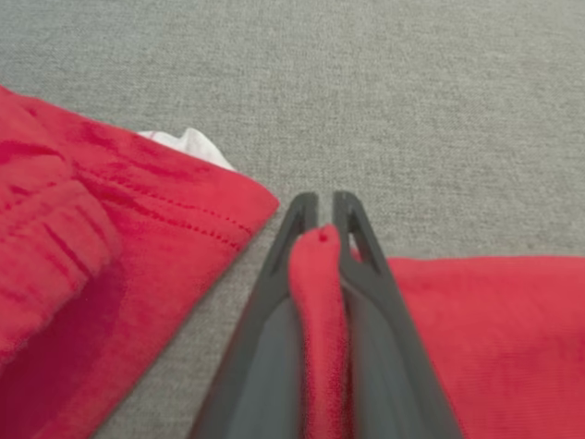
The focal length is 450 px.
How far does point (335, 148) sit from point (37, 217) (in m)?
0.093

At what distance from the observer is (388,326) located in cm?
7.3

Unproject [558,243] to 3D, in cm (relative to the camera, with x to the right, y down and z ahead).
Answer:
(7.9, 0.7, 13.0)

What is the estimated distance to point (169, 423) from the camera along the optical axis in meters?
0.098

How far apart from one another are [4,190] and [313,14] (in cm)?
16.0

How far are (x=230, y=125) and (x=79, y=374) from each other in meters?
0.086

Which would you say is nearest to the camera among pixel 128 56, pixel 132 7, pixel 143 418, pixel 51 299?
pixel 51 299

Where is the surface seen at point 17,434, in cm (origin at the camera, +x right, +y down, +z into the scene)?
(-5.2, 4.0, 8.7)

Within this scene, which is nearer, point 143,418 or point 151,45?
point 143,418

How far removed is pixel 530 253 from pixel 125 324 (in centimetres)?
10.9

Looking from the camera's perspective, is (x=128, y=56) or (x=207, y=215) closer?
(x=207, y=215)

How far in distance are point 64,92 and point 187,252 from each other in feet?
0.281

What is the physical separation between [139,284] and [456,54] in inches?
6.14

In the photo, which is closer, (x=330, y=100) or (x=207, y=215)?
(x=207, y=215)

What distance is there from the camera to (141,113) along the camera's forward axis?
149 millimetres

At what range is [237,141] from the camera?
0.472 feet

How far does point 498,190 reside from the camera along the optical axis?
140 mm

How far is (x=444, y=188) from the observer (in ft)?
0.456

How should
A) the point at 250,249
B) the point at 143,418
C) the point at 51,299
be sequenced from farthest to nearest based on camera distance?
the point at 250,249, the point at 143,418, the point at 51,299

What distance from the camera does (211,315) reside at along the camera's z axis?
11.1 centimetres

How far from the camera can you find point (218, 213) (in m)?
0.115

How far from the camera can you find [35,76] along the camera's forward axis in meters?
0.157

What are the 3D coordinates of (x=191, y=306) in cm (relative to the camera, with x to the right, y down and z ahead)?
(-2.4, 2.0, 10.9)
